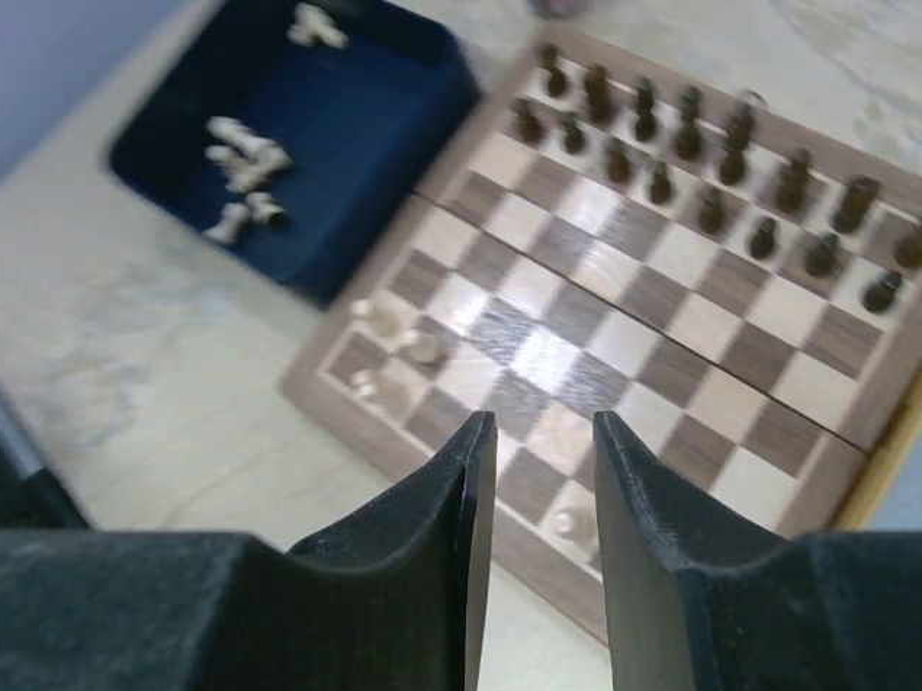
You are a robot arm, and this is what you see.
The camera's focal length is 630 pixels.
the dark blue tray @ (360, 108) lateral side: left
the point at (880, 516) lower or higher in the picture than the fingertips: lower
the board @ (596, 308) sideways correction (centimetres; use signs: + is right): 2.6
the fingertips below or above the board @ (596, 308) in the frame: below
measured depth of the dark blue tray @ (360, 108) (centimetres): 43.7
